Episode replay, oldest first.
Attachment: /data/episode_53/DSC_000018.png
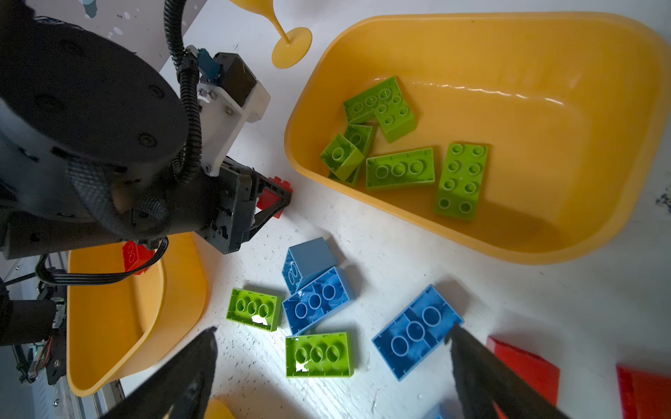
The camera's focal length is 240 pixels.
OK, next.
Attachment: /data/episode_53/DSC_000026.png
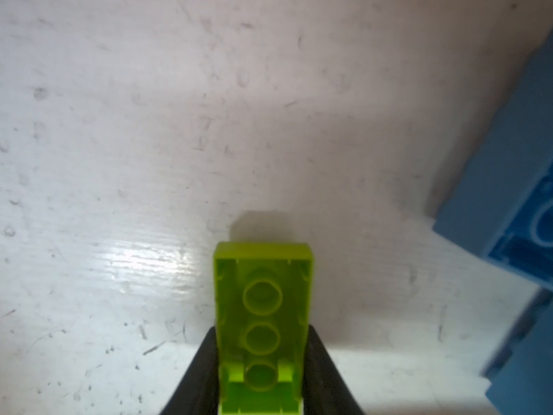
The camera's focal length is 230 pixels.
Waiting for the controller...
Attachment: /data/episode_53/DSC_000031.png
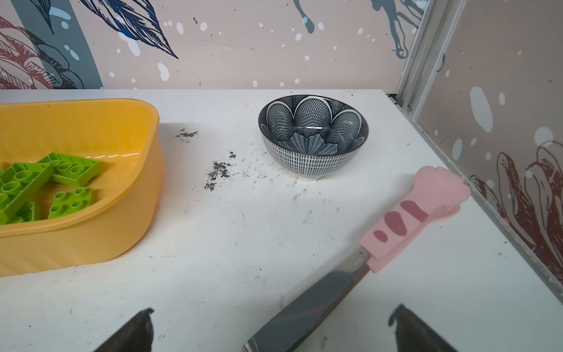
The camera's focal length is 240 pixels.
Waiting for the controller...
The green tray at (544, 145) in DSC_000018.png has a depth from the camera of 19 cm.
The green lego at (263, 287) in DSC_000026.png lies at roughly 8 cm from the camera.
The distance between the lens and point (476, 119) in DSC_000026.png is 8 cm.
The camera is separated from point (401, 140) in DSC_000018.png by 25 cm.
